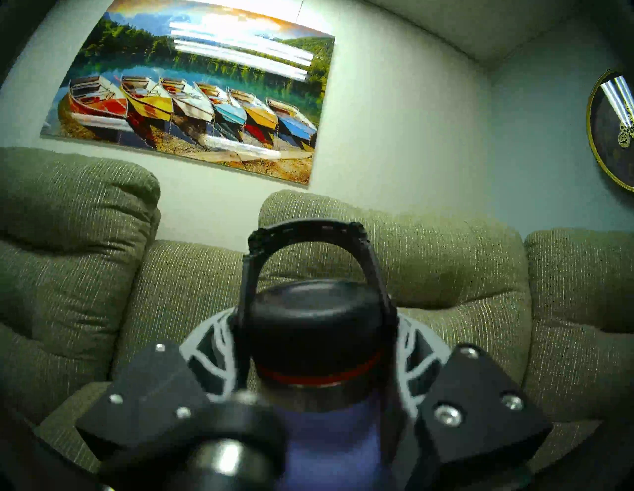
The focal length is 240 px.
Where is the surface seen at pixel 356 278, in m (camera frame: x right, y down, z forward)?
(0.100, 0.086, 0.552)

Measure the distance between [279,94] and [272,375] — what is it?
114.4 centimetres

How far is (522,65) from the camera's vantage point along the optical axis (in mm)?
1104

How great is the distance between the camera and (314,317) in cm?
7.7

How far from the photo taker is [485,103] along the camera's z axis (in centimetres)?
132.3

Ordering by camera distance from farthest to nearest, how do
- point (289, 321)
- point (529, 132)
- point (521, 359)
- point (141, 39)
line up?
point (529, 132) > point (141, 39) > point (521, 359) > point (289, 321)

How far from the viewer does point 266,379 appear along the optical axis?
8.4 centimetres

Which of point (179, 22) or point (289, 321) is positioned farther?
point (179, 22)

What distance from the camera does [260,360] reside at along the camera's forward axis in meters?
0.08

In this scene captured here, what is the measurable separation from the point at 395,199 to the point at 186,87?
1.03m

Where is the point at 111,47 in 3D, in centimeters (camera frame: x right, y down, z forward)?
(-90.0, -86.0, 78.4)

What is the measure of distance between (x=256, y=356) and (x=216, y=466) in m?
0.05

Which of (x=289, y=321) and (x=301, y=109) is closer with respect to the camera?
(x=289, y=321)

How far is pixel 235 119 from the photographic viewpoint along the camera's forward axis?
943 millimetres

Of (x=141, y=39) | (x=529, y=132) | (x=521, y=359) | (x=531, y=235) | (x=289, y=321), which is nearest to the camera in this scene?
(x=289, y=321)

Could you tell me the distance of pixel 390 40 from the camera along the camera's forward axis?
3.833 ft

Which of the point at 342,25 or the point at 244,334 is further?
the point at 342,25

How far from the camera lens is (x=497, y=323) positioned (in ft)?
1.50

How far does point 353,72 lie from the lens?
109.5 centimetres

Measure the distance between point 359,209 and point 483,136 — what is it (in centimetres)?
122.8

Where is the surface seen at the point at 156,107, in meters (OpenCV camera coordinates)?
(-0.626, -0.534, 0.859)

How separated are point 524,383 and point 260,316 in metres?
0.65

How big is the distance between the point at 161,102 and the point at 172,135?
15.8 centimetres
